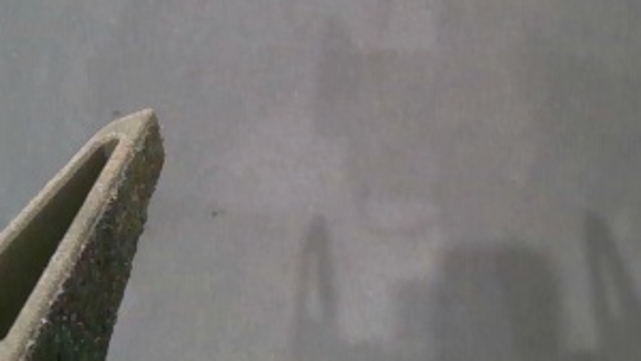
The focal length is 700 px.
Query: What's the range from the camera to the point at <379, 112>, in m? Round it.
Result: 0.27 metres, roughly.
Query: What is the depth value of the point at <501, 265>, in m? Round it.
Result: 0.25 metres.
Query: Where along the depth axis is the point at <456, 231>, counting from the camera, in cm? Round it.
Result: The camera is 26 centimetres from the point at <456, 231>.
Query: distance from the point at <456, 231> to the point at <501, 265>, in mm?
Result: Estimated: 21 millimetres.
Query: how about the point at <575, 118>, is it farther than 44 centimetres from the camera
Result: No
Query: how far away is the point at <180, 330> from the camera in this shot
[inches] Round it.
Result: Approximately 11 inches.
